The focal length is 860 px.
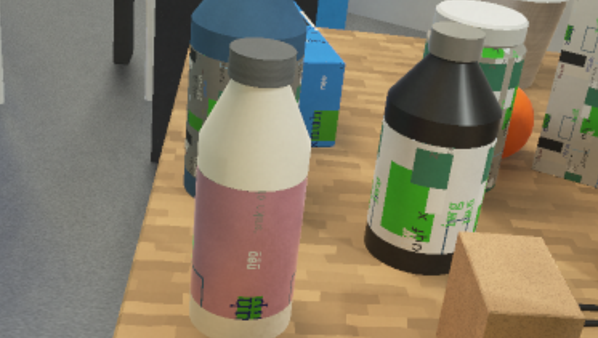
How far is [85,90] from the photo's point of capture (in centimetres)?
237.3

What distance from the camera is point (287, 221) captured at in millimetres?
403

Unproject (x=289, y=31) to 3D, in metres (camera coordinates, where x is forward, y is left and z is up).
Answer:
(0.506, 0.005, 0.081)

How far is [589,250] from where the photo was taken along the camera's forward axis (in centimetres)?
54.5

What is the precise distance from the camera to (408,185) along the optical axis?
47.8cm

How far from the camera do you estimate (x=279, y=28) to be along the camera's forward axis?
0.502 metres

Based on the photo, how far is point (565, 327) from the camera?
14.29 inches

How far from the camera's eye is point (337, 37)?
2.928 ft

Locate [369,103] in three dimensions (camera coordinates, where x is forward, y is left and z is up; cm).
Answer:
(73.6, -6.1, 5.6)

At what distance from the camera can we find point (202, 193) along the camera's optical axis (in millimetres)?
401
